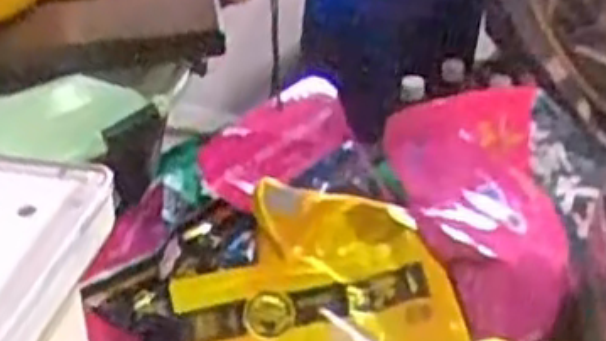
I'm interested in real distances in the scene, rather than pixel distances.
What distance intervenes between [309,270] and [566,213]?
1.081 ft

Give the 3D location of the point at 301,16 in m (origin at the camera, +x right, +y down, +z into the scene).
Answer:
(-0.003, -0.265, 1.787)

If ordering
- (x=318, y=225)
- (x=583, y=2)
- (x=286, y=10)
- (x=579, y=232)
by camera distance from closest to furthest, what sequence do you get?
(x=318, y=225) → (x=579, y=232) → (x=583, y=2) → (x=286, y=10)

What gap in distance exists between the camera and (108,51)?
0.97 metres

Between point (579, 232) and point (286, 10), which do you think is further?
point (286, 10)

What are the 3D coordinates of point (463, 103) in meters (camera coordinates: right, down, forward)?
(0.165, -0.069, 1.102)

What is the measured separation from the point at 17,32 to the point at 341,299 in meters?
0.41

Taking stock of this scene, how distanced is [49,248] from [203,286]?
32.8cm

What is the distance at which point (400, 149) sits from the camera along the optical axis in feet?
3.53

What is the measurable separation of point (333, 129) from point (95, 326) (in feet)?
1.13

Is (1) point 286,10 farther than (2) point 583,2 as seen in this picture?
Yes

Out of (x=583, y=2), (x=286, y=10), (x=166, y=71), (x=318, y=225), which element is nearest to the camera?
(x=166, y=71)

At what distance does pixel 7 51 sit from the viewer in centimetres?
100.1

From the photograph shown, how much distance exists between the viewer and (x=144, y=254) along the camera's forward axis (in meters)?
1.08

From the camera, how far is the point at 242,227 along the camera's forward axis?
1103 mm

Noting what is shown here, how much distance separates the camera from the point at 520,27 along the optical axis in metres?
1.50

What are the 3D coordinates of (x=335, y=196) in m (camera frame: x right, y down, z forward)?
(0.033, 0.028, 1.118)

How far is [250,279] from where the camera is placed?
1056 millimetres

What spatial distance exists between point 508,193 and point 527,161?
116mm

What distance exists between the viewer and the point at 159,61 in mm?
976

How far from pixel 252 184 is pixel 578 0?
66.9cm

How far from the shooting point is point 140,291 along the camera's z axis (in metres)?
1.09

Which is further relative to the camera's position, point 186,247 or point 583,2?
point 583,2
